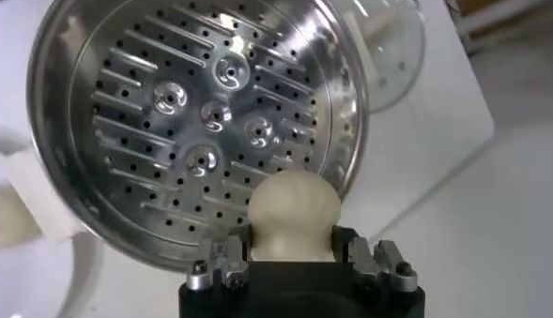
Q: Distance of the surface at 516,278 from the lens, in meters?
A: The depth is 0.402 m.
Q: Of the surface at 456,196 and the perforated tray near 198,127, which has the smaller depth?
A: The perforated tray near 198,127 is the nearer one.
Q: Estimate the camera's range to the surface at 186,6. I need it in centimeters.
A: The depth is 30.0 cm.
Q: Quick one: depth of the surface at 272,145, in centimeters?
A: Maybe 33.1 cm.
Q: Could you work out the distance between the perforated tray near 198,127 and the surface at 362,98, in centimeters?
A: It comes to 16.8 cm.
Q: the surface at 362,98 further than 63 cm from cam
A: No
